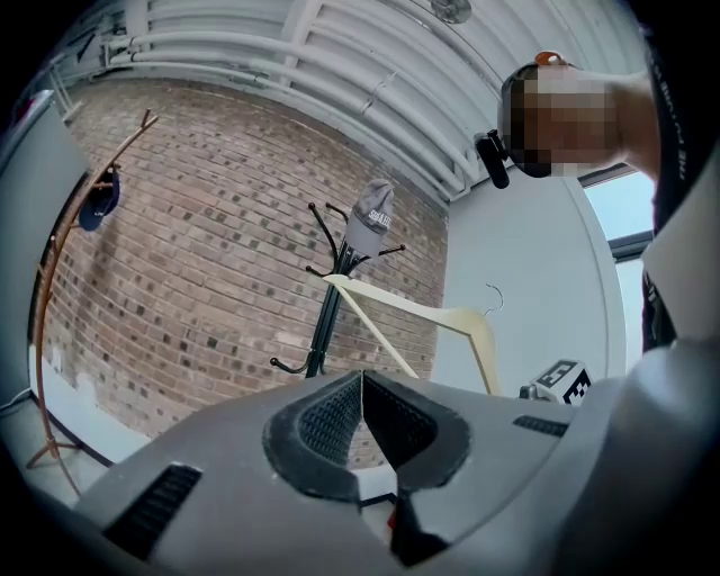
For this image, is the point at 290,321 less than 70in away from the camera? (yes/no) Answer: Yes
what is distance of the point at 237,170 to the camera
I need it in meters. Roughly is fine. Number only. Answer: 0.69
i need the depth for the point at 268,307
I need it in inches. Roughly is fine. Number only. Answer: 28
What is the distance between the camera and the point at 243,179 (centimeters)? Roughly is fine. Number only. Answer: 70
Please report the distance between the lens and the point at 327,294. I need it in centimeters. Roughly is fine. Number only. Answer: 56
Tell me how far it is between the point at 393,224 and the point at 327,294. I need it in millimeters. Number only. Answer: 842
